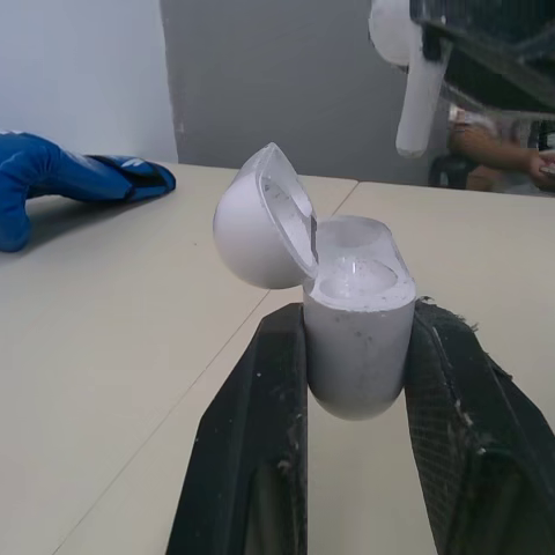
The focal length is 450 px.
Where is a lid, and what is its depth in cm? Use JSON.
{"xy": [264, 219], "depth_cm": 7.3}
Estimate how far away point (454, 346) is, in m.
0.073
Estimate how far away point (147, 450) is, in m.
0.217
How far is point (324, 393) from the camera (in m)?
0.086
